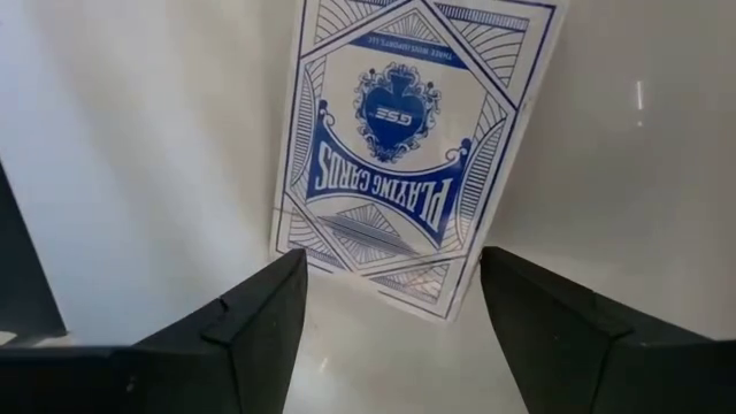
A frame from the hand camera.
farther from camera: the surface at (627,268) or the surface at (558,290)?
the surface at (627,268)
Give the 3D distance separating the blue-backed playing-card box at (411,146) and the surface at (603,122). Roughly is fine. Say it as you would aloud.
forty-eight millimetres
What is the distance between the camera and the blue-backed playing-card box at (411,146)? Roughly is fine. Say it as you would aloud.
ninety-nine millimetres
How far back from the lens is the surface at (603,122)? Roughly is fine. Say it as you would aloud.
ninety-two millimetres
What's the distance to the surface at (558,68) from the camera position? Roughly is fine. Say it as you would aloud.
ninety-one millimetres
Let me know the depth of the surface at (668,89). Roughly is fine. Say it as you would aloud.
eighty-eight millimetres
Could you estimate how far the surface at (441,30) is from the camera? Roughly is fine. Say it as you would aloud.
eighty-seven millimetres
